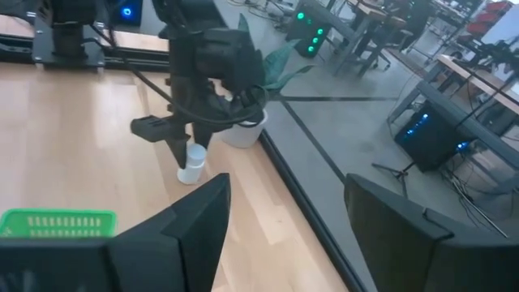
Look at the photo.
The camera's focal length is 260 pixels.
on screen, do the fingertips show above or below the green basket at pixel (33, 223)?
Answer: above
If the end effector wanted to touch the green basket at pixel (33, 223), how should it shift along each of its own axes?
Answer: 292 millimetres left; 149 millimetres down; 174 millimetres forward
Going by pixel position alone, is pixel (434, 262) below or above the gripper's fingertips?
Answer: below
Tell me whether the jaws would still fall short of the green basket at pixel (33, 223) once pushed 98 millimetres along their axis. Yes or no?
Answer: yes
